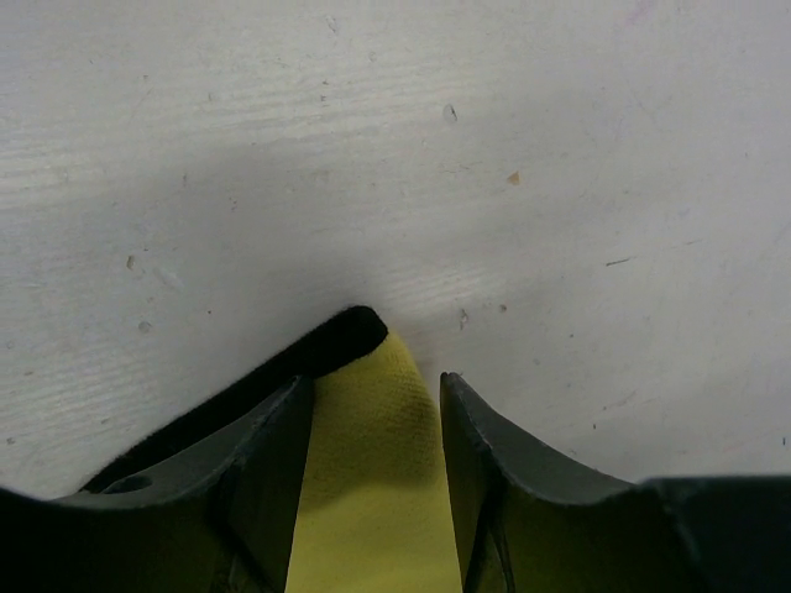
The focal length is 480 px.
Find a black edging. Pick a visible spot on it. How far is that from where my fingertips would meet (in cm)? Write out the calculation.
Where the fingertips would meet: pixel (376, 380), depth ≈ 14.8 cm
Black edging: pixel (352, 334), depth ≈ 15.1 cm
Ahead = object depth - fingertip depth = 15.1 - 14.8 = 0.3 cm
Right of the fingertips ≈ -0.8 cm
Down from the fingertips ≈ -1.4 cm
Distance = sqrt(ahead^2 + right^2 + down^2) = sqrt(0.3^2 + (-0.8)^2 + (-1.4)^2) = 1.6 cm
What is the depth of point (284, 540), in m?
0.11
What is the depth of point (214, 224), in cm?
13.4
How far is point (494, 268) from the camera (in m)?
0.16
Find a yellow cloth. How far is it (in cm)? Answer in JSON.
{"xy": [375, 524], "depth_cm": 16.7}
